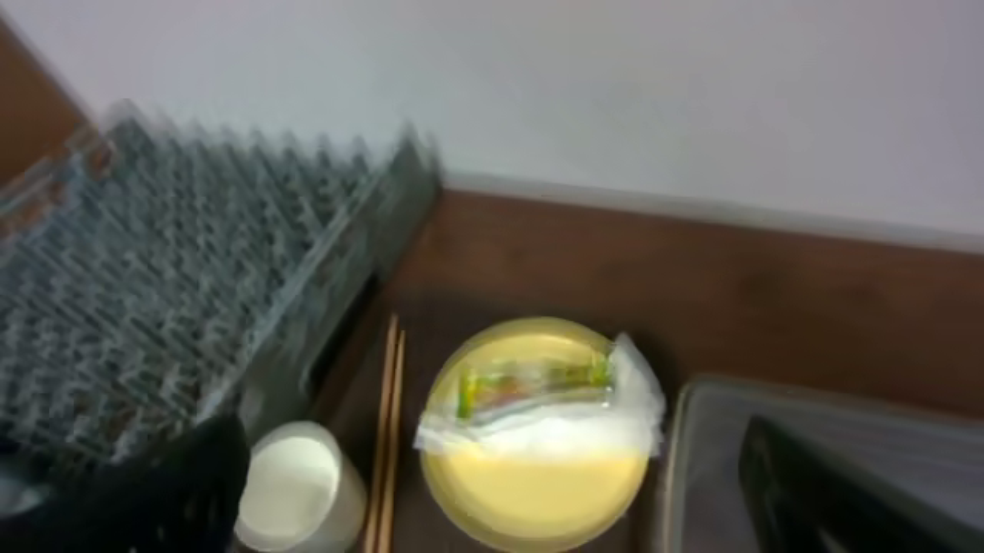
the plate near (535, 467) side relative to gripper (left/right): right
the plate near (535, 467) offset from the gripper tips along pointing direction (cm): 23
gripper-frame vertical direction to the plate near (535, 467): down
